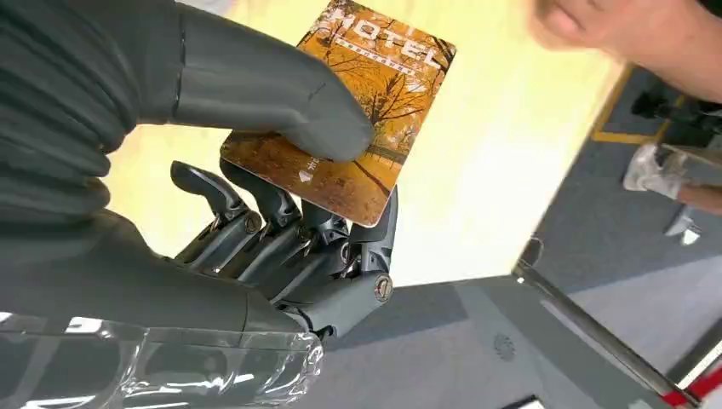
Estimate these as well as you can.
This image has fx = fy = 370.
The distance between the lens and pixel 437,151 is 32 cm.
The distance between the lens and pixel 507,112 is 34 cm.
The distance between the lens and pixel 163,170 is 24 cm.
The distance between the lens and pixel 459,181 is 36 cm.
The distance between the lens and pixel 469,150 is 34 cm.
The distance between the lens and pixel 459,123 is 32 cm.
